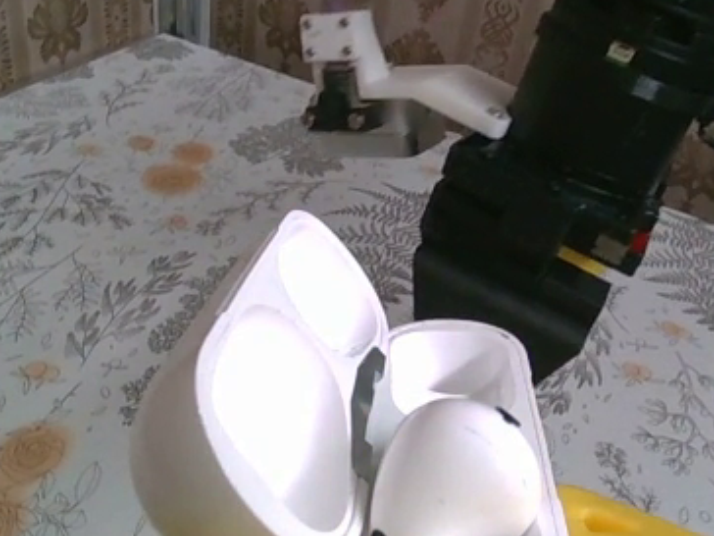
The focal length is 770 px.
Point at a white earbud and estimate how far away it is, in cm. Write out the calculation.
Position in the image: (458, 485)
Edges: (371, 499), (540, 499)
Size in the image = 540 - 371 = 169 px
Real size: about 1.5 cm
Depth = focal length * real size / size in the image = 770 * 1.5 / 169 = 6.8 cm
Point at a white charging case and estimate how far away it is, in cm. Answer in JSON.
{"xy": [250, 450], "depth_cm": 6.2}
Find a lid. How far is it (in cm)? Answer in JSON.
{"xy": [301, 319], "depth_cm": 8.7}
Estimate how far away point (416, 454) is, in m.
0.066
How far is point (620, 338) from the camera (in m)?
0.481
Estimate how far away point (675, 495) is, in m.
0.384
